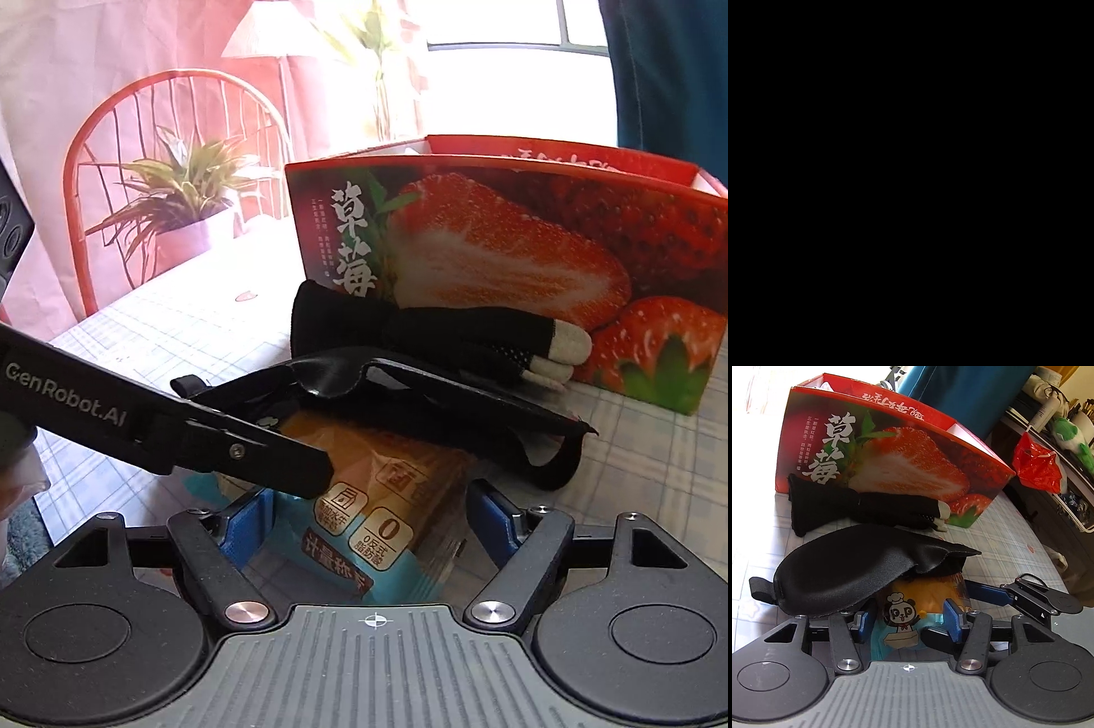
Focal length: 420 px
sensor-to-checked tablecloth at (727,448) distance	16.8 centimetres
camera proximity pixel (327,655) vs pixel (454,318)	pixel (327,655)
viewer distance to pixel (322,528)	12.5 centimetres
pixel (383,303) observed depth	28.2 centimetres
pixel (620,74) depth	33.2 centimetres
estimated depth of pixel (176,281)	51.1 centimetres
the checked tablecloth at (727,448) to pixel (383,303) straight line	24.2 centimetres
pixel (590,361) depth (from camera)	22.2 centimetres
